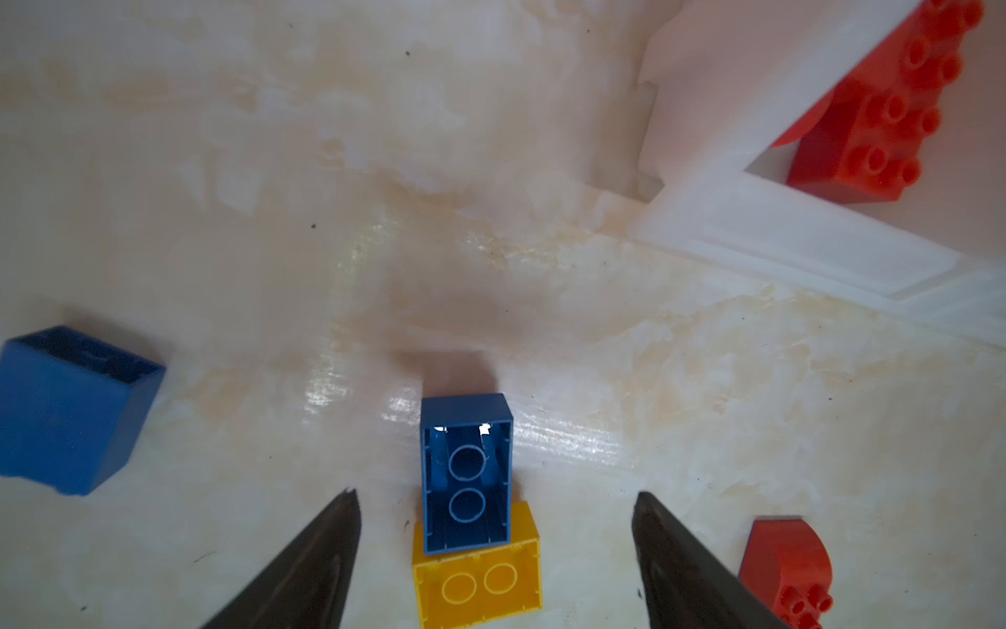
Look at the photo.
- From the camera's view, the yellow brick located at (473,586) is on which side of the red lego located at (787,564): right or left?
a: left
b: right
- a
- If you flipped this picture across its horizontal axis, on which side of the red lego located at (787,564) would the blue brick located at (466,424) be: right or left?
a: left
b: right
- a
- Cropping slivers off the image's upper edge, which object is lost sooner, the blue brick located at (466,424) or the yellow brick located at (473,586)?
a: the blue brick
b: the yellow brick
- a
